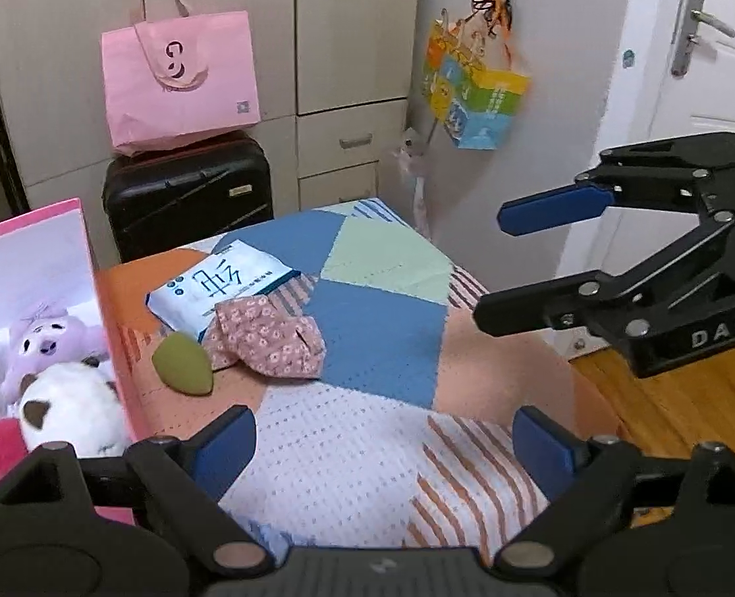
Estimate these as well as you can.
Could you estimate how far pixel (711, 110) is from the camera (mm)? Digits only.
832
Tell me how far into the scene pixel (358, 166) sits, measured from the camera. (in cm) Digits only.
137.9
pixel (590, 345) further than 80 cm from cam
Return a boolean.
True
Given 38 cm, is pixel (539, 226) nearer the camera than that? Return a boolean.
True
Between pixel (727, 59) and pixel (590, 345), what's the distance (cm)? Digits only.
82.8
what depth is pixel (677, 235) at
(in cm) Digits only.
107.7
